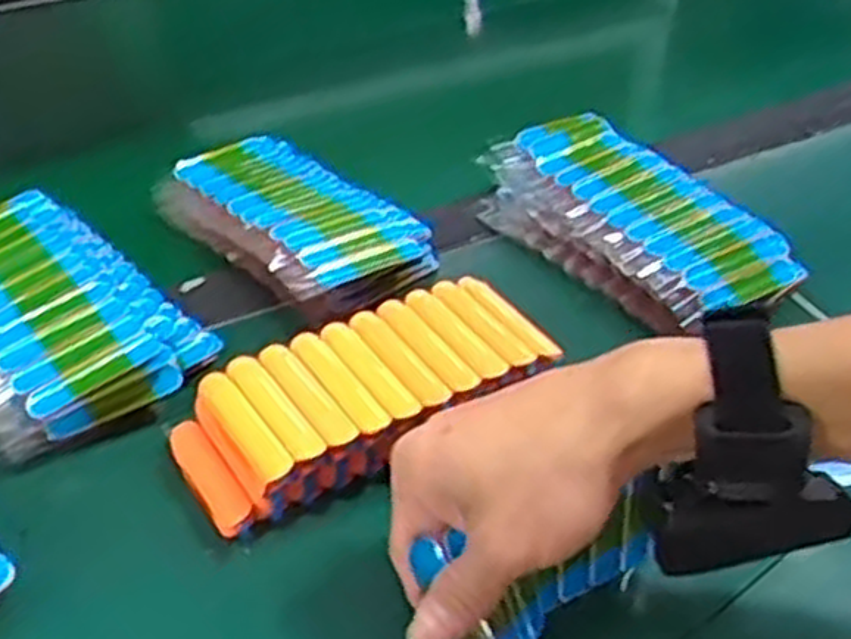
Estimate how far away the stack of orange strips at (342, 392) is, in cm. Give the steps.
Endpoints: (180, 474), (523, 312)
Actual size ≈ 17.1 cm
Size in the image = √((523 - 180)² + (474 - 312)²) = 379 px
Focal length ≈ 1070 px
Depth = focal length · actual size / size in the image = 1070 · 17.1 / 379 = 48.3 cm
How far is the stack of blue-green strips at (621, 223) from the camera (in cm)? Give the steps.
Endpoints: (508, 139), (769, 305)
Actual size ≈ 17.2 cm
Size in the image = √((769 - 508)² + (305 - 139)²) = 309 px
Depth = focal length · actual size / size in the image = 1070 · 17.2 / 309 = 59.6 cm
